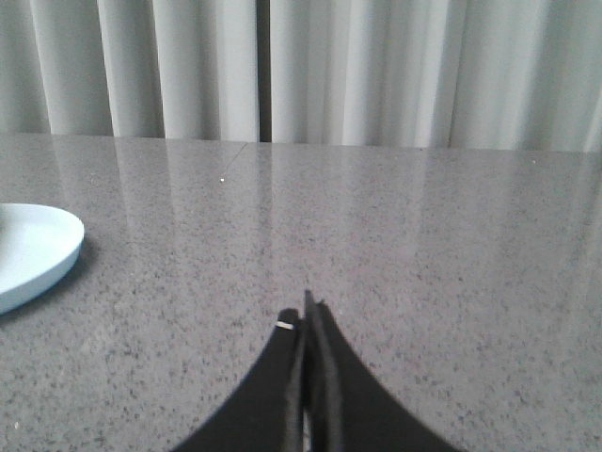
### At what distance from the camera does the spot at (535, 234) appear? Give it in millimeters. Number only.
421

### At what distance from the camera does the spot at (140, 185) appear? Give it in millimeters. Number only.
534

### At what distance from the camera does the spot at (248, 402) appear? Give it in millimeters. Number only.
74

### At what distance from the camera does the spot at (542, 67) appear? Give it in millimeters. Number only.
671

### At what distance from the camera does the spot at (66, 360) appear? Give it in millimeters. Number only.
256

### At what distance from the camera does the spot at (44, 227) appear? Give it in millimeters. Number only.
399

